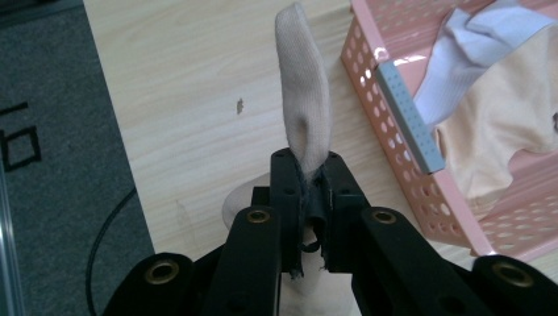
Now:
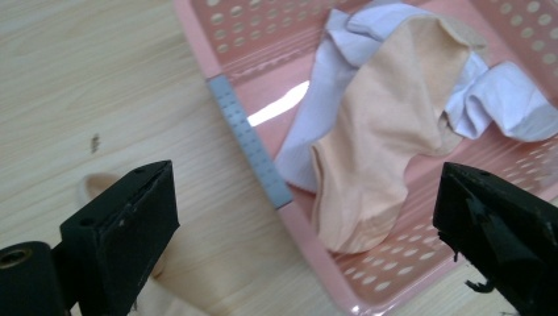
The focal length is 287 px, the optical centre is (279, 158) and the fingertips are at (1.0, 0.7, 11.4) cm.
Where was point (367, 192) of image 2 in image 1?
[478, 175]
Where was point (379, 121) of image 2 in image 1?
[499, 114]
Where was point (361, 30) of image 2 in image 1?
[482, 31]
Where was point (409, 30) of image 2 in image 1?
[547, 36]
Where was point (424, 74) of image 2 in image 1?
[550, 76]
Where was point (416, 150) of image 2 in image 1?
[524, 145]
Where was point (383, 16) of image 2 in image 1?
[505, 18]
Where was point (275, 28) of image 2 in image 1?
[403, 22]
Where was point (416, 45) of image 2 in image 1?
[549, 49]
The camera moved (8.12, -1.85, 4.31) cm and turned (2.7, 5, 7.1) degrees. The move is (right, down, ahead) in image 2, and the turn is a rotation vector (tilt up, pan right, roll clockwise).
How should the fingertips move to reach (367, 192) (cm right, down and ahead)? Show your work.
Match in image 1: (478, 175)
Lens distortion: small
Corrected for the turn = (478, 175) rotated by (-2.7, -5, -7.1) degrees = (445, 165)
Shift in x = 445 - 367 = 78 px
Pixels from centre = 445 - 279 = 166 px
Depth = (focal length * move right - pixels from centre * move ahead) / shift = (287 * 8.12 - 166 * 4.31) / 78 = (2330.44 - 715.46) / 78 = 1614.98 / 78 = 20.7 cm
Right of the camera = (x - centre x) * depth / focal length = (367 - 279) * 20.7 / 287 = 6.3 cm
Down from the camera = (y - centre y) * depth / focal length = (192 - 158) * 20.7 / 287 = 2.5 cm
From the fingertips = (right, down, depth) - fingertips = (6.3, 2.5, 20.7) - (1.0, 0.7, 11.4) = (5.3, 1.8, 9.3) cm
Would closing now pinch that exact spot? no
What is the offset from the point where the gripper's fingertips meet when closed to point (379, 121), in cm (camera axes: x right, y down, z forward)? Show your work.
Match in image 1: (499, 114)
Lens distortion: small
Corrected for the turn = (499, 114) rotated by (-2.7, -5, -7.1) degrees = (455, 106)
Shift in x = 455 - 379 = 76 px
Pixels from centre = 455 - 279 = 176 px
Depth = (focal length * move right - pixels from centre * move ahead) / shift = (287 * 8.12 - 176 * 4.31) / 76 = (2330.44 - 758.56) / 76 = 1571.88 / 76 = 20.7 cm
Right of the camera = (x - centre x) * depth / focal length = (379 - 279) * 20.7 / 287 = 7.2 cm
Down from the camera = (y - centre y) * depth / focal length = (121 - 158) * 20.7 / 287 = -2.7 cm
From the fingertips = (right, down, depth) - fingertips = (7.2, -2.7, 20.7) - (1.0, 0.7, 11.4) = (6.2, -3.4, 9.3) cm
Would closing now pinch that exact spot? no
